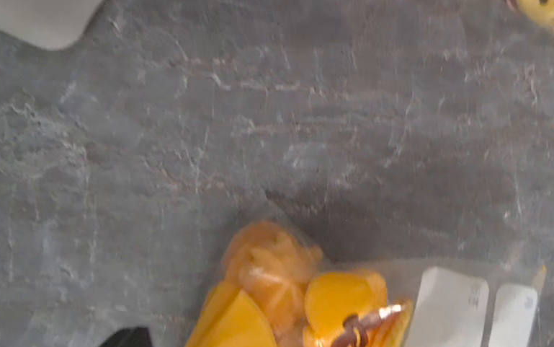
> What's the camera's distance to the point at (x=318, y=262)? I need it in cm. Tell me briefly.
The camera is 24.4 centimetres from the point at (x=318, y=262).
> What is the depth value of the point at (x=16, y=234)? I need it in cm. Tell me briefly.
It's about 26.5 centimetres away.
> camera to the point at (x=207, y=241) distance pls
I need it in cm. Tell me briefly.
Its depth is about 26.9 centimetres.
> Which is nearer to us in this shot, the point at (x=480, y=22) or the point at (x=300, y=275)? Tell me briefly.
The point at (x=300, y=275), it seems.
> the point at (x=21, y=195) vs the point at (x=485, y=291), which is further away
Tell me briefly.
Looks like the point at (x=21, y=195).
